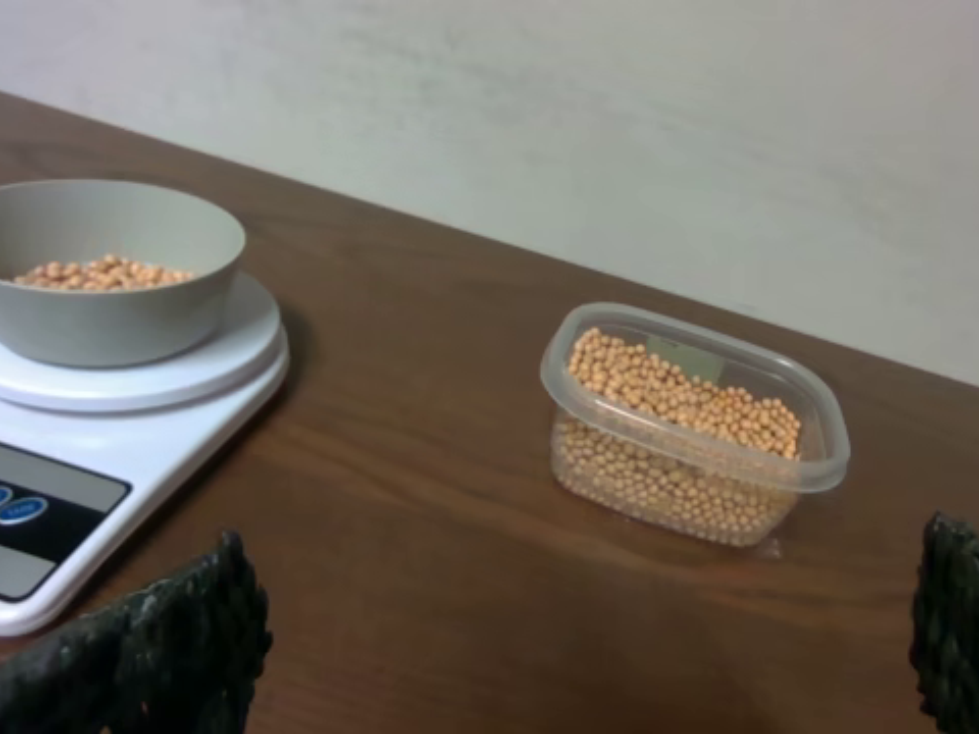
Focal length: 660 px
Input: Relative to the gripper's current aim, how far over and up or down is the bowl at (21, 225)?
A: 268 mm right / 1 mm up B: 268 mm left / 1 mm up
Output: B: 268 mm left / 1 mm up
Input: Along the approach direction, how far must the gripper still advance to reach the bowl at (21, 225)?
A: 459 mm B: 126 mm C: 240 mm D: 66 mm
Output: C: 240 mm
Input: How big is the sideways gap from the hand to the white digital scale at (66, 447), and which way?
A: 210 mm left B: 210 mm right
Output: A: 210 mm left
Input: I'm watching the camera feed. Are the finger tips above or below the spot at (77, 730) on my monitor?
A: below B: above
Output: B: above
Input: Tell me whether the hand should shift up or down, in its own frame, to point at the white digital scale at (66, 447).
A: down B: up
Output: A: down
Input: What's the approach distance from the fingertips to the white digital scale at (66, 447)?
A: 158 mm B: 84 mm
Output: A: 158 mm
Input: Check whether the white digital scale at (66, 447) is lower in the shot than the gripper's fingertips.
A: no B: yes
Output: A: no
